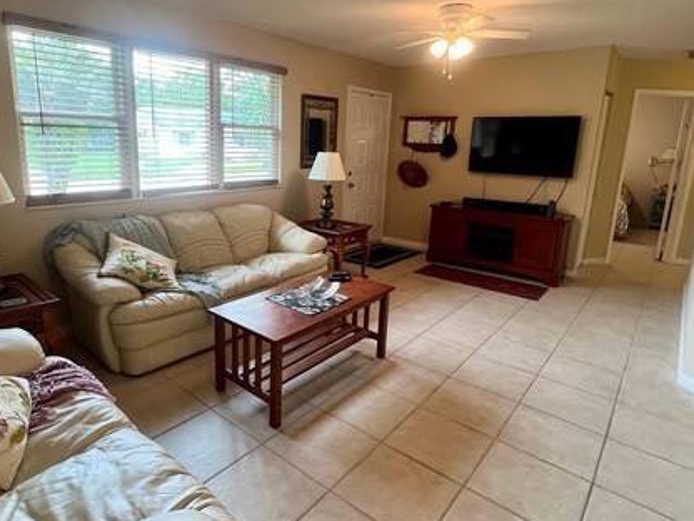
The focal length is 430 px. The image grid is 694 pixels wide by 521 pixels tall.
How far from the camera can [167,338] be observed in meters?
2.55

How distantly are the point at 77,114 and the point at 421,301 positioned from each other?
3139 mm

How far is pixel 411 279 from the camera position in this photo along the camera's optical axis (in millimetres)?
4605

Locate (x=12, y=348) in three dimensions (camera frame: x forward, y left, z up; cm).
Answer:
(159, 135, -35)

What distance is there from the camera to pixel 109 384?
2.40 meters

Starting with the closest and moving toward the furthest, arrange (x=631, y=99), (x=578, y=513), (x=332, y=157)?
(x=578, y=513), (x=332, y=157), (x=631, y=99)

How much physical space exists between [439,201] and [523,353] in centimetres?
276

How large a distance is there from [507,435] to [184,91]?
3.21 meters

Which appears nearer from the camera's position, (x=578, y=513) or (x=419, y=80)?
(x=578, y=513)

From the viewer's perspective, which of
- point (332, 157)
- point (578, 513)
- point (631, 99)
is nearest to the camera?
point (578, 513)

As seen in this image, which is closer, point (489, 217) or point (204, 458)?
point (204, 458)

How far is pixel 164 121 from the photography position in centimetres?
315

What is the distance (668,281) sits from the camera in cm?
497

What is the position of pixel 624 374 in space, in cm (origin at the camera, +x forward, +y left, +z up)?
(297, -172, -70)

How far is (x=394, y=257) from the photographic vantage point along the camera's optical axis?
5.34 metres

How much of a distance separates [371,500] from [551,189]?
4045 millimetres

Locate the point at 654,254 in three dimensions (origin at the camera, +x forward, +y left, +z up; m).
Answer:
(5.95, -3.86, 0.11)

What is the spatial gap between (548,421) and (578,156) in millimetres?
3162

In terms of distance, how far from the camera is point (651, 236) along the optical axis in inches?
280

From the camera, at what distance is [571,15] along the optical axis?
3.31 metres

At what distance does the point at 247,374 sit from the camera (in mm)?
2348

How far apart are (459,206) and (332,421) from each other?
141 inches

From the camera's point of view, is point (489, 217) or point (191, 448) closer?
point (191, 448)
